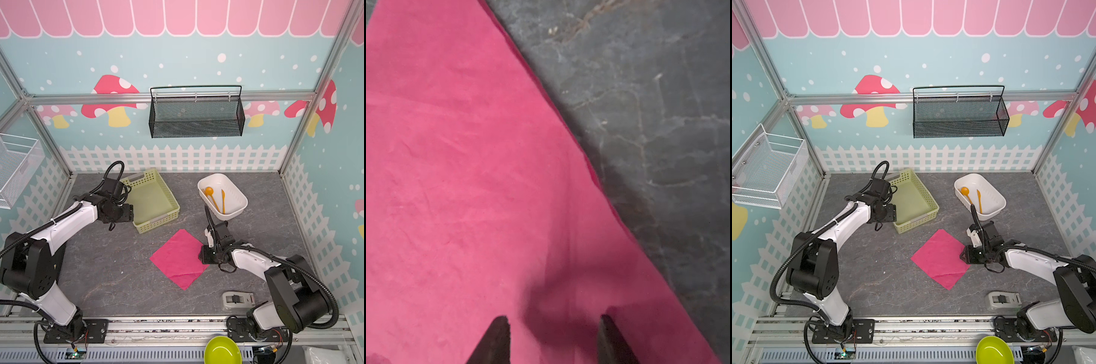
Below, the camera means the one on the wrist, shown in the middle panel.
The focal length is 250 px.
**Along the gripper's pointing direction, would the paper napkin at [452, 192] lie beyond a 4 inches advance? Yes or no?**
no

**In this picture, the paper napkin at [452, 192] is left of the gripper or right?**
left

